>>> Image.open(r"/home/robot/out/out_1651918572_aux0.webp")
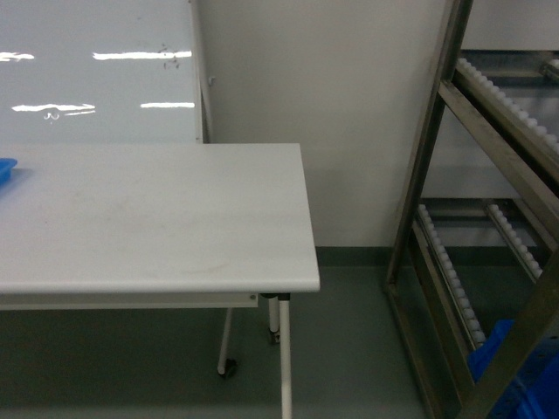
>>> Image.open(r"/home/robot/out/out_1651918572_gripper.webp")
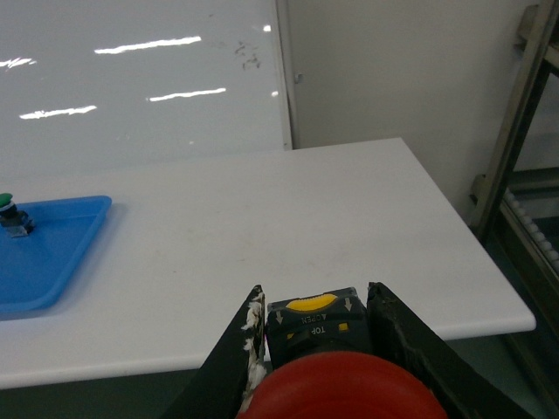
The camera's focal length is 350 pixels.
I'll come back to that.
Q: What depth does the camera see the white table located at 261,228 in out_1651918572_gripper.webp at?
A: 600 millimetres
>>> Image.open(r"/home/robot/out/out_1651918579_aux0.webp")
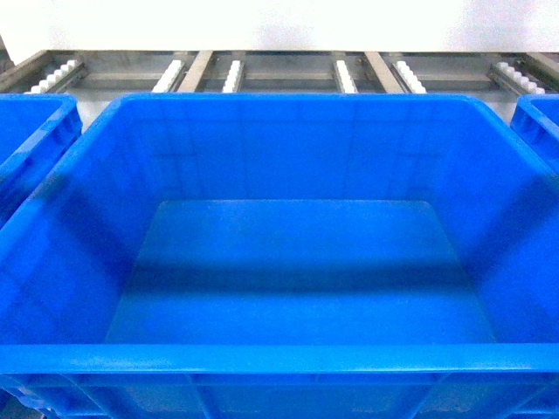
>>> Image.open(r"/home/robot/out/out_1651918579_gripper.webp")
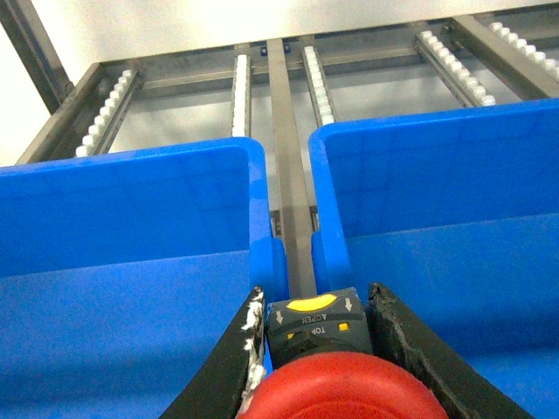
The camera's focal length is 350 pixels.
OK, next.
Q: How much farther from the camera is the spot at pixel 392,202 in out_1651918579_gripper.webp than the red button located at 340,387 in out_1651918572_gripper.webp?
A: 327 millimetres
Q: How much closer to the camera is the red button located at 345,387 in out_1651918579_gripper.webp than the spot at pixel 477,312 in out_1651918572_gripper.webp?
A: 375 millimetres
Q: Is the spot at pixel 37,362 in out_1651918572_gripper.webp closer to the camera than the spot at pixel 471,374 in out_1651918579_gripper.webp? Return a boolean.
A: false
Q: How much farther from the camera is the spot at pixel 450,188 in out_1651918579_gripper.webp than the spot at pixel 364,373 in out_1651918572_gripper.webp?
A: 317 millimetres
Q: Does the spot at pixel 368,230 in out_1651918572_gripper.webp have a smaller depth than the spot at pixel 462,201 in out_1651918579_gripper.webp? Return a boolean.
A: false
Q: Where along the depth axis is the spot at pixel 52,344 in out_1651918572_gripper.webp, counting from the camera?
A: 455 millimetres
